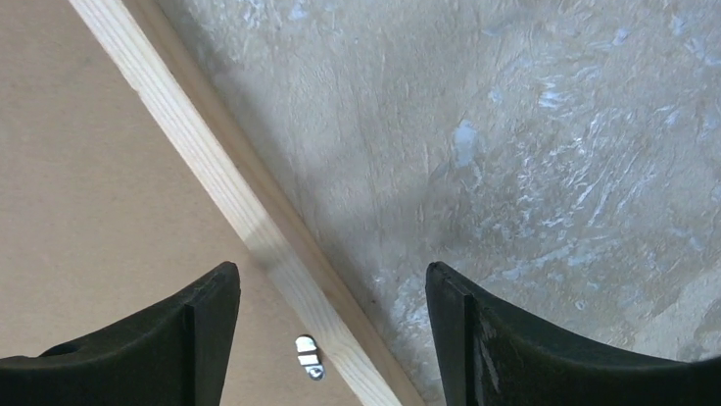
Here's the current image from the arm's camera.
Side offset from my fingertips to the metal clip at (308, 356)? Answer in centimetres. 1.1 cm left, more or less.
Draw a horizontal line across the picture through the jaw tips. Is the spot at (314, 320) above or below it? In the picture, the spot at (314, 320) is below the jaw tips.
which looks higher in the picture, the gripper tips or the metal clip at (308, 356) In the picture, the gripper tips appear higher than the metal clip at (308, 356).
